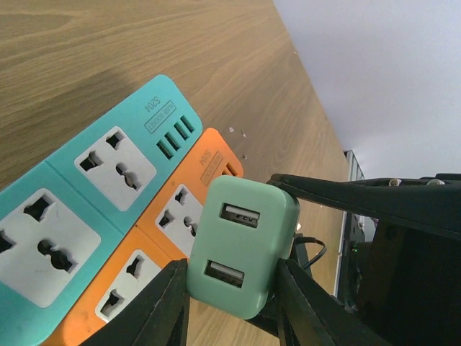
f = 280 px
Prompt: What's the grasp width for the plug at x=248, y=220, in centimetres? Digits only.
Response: 2.6

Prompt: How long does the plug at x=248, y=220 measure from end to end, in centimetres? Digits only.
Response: 4.0

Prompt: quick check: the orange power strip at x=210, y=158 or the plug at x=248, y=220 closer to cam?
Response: plug

